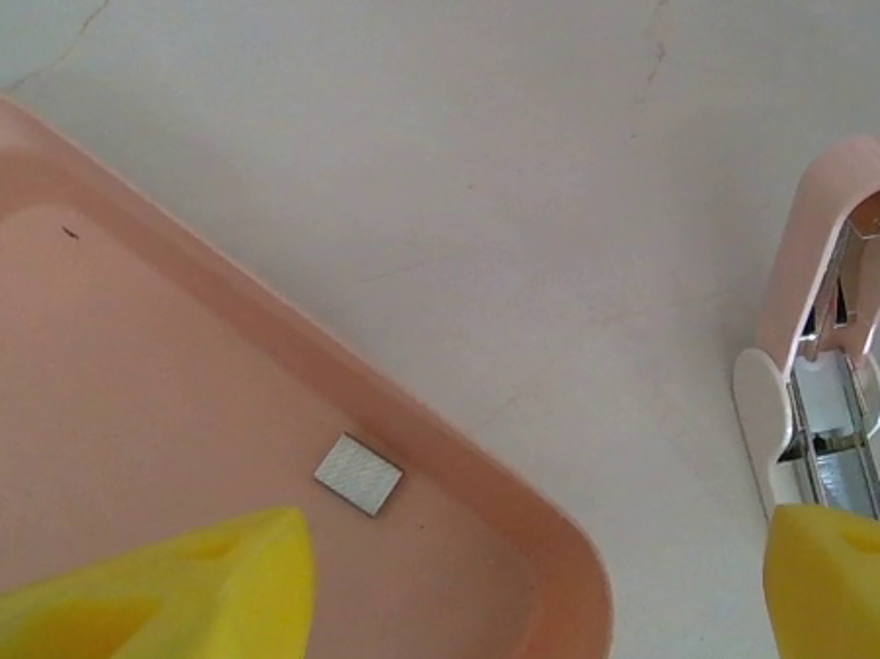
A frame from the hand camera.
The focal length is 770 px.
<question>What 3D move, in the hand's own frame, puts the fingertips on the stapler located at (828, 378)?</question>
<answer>6.9 cm right; 3.3 cm down; 8.4 cm forward</answer>
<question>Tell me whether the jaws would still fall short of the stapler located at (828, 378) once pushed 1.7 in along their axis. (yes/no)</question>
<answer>yes</answer>
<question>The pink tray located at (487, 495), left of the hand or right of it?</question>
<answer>left</answer>
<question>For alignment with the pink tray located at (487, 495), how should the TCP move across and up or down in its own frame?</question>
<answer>1.0 cm left; 4.3 cm down</answer>
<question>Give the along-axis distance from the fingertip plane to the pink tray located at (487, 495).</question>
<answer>~5.5 cm</answer>
